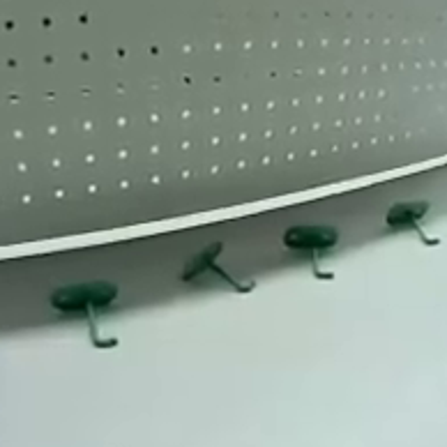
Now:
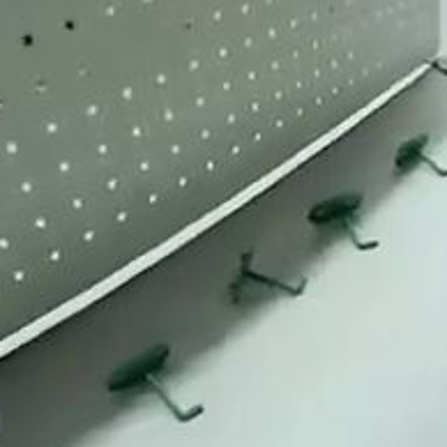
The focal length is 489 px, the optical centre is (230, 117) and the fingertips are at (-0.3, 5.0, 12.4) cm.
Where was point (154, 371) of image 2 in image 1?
[95, 304]
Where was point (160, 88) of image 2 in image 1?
[187, 92]
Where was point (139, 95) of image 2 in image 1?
[164, 90]
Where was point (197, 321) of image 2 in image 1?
[148, 283]
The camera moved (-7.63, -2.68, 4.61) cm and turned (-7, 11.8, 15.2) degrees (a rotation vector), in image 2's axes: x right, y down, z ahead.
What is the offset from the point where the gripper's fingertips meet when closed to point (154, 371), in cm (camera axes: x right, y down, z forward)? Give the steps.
Same point in image 1: (95, 304)
Lens distortion: noticeable, but triangulation still works here
With the camera's turn undone = (95, 304) rotated by (7, -11.8, -15.2) degrees = (38, 292)
Disparity in x = 38 - 154 = -116 px
Pixels from centre = 38 - 230 = -192 px
Depth = (focal length · move right - pixels from centre · move ahead) / disparity = (489 · (-7.63) - (-192) · 4.61) / (-116) = (-3731.07 - (-885.12)) / (-116) = -2845.95 / (-116) = 24.5 cm
Right of the camera ≈ -4.2 cm
Down from the camera ≈ 14.2 cm
From the fingertips = (right, down, depth) - fingertips = (-4.2, 14.2, 24.5) - (-0.3, 5.0, 12.4) = (-3.9, 9.2, 12.1) cm
Between the fingers? no
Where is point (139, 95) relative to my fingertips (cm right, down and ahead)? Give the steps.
Same point in image 1: (164, 90)
Lens distortion: small
With the camera's turn undone = (164, 90) rotated by (7, -11.8, -15.2) degrees = (43, 60)
Disparity in x = 43 - 139 = -96 px
Pixels from centre = 43 - 230 = -187 px
Depth = (focal length · move right - pixels from centre · move ahead) / disparity = (489 · (-7.63) - (-187) · 4.61) / (-96) = (-3731.07 - (-862.07)) / (-96) = -2869 / (-96) = 29.9 cm
Right of the camera = (x - centre x) · depth / focal length = (139 - 230) · 29.9 / 489 = -5.6 cm
Down from the camera = (y - centre y) · depth / focal length = (95 - 117) · 29.9 / 489 = -1.3 cm
From the fingertips = (right, down, depth) - fingertips = (-5.6, -1.3, 29.9) - (-0.3, 5.0, 12.4) = (-5.3, -6.3, 17.5) cm
Between the fingers? no
